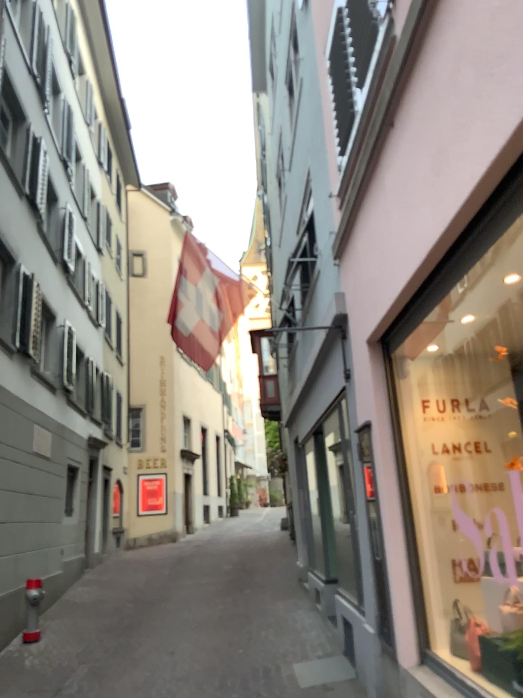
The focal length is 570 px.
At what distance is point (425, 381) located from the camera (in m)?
4.17

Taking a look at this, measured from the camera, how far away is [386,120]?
10.9 feet

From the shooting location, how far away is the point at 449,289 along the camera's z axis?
2.97m

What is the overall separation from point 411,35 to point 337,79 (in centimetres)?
141

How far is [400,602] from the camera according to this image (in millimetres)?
3689

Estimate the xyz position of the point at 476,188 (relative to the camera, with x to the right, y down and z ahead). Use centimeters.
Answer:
(82, -61, 220)

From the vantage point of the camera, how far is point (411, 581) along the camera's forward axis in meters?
3.74

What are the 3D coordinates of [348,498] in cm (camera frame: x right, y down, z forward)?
(74, 131, 492)

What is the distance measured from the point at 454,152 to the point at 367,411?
7.30ft

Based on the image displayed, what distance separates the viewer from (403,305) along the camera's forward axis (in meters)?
3.44

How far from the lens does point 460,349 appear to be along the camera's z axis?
404 centimetres

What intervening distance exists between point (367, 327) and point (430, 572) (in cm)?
169

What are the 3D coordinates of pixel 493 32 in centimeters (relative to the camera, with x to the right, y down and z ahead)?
(80, -109, 198)

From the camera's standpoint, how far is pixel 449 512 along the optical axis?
386 cm

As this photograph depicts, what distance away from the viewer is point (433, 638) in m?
3.70
